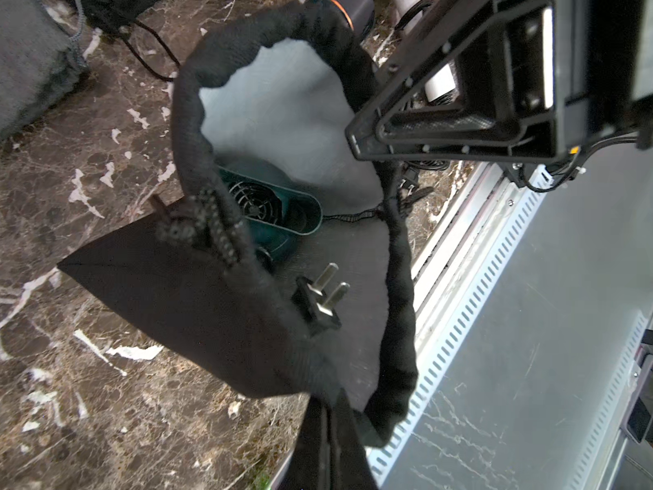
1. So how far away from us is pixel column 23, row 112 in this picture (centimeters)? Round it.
Roughly 22 centimeters.
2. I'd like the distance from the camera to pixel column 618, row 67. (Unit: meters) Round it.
Roughly 0.08 meters.
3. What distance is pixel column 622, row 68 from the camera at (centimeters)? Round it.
Roughly 8 centimeters.
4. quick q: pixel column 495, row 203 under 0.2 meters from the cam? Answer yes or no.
No.
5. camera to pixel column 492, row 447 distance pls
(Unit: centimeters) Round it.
Roughly 40 centimeters.
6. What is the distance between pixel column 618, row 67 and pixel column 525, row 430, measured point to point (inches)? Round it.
Roughly 21 inches.
